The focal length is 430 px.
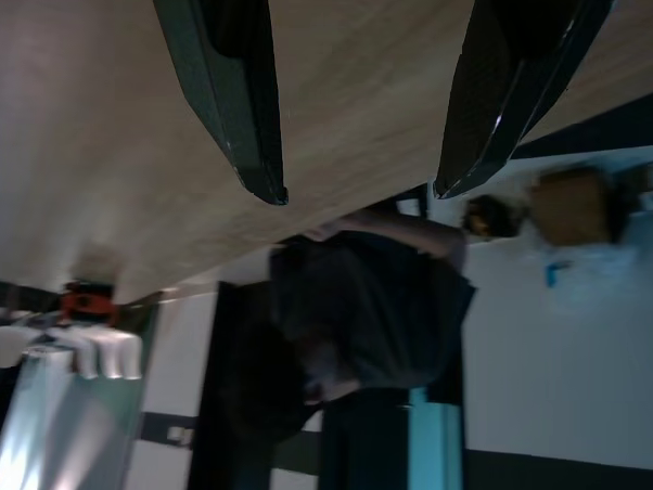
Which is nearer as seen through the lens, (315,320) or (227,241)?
(227,241)

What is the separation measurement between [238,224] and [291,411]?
0.490 meters

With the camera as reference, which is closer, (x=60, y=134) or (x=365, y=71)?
(x=365, y=71)

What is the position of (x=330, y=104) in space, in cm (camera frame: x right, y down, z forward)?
(0.2, -9.4, 29.1)

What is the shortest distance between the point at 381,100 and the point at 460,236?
0.647 m

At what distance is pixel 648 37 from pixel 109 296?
2.978 feet

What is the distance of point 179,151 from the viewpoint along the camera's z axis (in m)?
0.361

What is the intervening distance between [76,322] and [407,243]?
0.666 metres

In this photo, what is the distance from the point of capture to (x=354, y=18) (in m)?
0.227

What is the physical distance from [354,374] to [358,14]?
2.585 ft

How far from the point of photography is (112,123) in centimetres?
33.1

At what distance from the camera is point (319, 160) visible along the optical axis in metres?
0.361

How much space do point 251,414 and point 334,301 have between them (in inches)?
11.15

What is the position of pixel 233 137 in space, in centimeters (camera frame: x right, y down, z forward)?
(-1.6, -1.9, 7.5)

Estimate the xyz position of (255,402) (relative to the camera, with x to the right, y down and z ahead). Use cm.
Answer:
(-14.0, 31.0, 84.3)

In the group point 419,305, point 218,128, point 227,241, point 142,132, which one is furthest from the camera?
point 419,305

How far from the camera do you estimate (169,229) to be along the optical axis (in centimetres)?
53.6

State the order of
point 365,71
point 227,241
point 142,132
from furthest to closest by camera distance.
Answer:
1. point 227,241
2. point 142,132
3. point 365,71

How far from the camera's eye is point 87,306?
2.744 ft

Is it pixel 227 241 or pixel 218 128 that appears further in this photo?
pixel 227 241

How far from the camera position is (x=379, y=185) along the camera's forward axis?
39.5 cm

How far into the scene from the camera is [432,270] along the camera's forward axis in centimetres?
89.1

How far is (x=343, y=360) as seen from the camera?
2.945ft
